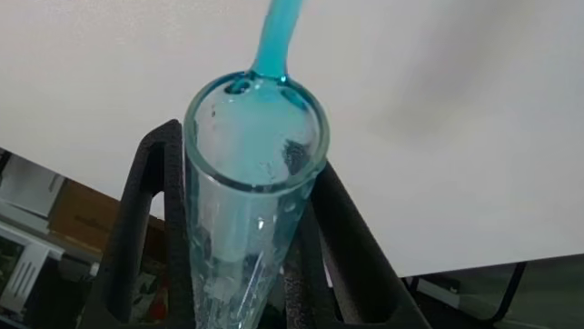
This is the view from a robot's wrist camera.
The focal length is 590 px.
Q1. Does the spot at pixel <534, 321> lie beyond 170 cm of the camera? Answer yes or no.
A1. yes

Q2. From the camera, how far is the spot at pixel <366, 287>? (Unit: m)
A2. From the viewpoint of this photo, the spot at pixel <366, 287> is 0.094 m away.

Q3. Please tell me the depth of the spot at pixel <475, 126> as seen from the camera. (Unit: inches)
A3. In camera coordinates, the spot at pixel <475, 126> has a depth of 8.8 in.

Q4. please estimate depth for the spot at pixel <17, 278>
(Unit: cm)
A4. Measured from the camera, the spot at pixel <17, 278> is 264.5 cm away.

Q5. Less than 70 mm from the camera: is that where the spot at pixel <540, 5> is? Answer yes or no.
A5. no

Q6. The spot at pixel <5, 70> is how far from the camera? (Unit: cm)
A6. Seen from the camera, the spot at pixel <5, 70> lies at a depth of 30.0 cm.

